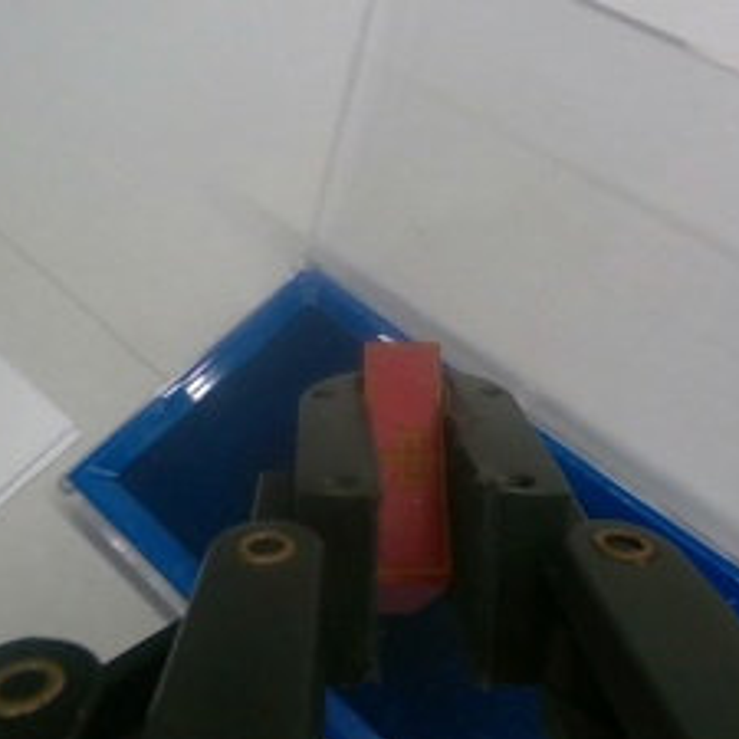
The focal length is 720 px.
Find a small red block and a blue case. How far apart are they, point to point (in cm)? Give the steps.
Small red block: at (405, 471), depth ≈ 9.4 cm
Blue case: at (208, 451), depth ≈ 16.7 cm
Difference across the image ≈ 3.9 cm
Depth difference = 16.7 − 9.4 = 7.3 cm
Straight-line distance = √(difference across the image² + depth difference²) = √(3.9² + 7.3²) = 8.3 cm
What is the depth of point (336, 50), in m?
0.264
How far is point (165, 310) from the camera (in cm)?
20.7
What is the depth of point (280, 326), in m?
0.184
